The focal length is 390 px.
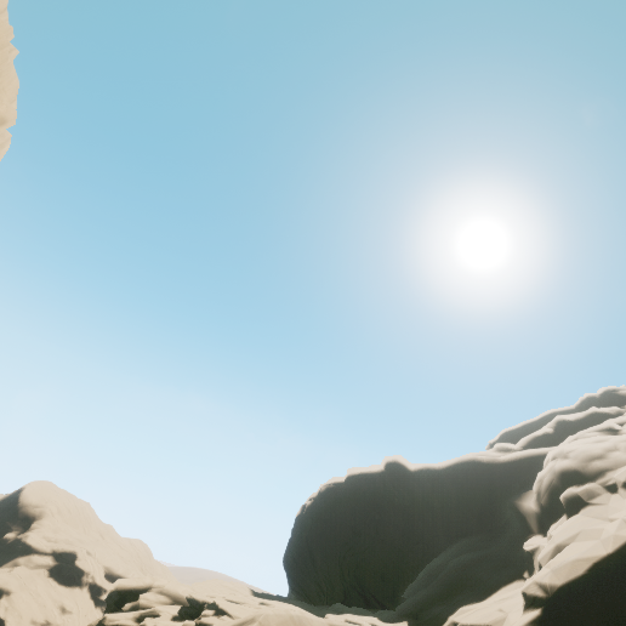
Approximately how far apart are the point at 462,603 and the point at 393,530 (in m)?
14.8

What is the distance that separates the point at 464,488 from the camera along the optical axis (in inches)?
1128

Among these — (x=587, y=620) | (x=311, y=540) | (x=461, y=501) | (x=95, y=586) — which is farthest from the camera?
(x=95, y=586)

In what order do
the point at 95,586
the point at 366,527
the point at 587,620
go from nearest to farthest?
the point at 587,620 → the point at 366,527 → the point at 95,586

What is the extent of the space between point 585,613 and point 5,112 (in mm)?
37607

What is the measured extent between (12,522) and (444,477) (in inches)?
3149

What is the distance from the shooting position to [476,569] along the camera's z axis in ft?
65.9

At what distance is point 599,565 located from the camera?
13.2 m

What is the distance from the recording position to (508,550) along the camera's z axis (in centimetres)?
2072

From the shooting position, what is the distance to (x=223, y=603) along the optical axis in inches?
630

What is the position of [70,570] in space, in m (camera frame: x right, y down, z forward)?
(-38.93, 42.21, 62.68)

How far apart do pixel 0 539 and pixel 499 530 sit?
269ft

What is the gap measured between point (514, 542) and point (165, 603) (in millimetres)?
19861

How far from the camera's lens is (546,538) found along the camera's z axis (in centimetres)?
1833

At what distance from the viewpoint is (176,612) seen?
19.1 metres

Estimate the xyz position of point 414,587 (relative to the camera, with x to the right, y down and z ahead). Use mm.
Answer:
(6100, 16358, 21463)

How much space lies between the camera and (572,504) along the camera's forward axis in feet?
61.1

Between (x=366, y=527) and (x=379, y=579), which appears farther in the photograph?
(x=366, y=527)

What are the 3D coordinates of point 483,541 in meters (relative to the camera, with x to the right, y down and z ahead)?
(11.17, 14.93, 23.45)

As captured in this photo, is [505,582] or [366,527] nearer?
[505,582]

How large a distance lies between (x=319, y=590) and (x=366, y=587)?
6571mm

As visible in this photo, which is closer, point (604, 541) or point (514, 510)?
point (604, 541)

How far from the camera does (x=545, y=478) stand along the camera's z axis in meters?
22.3
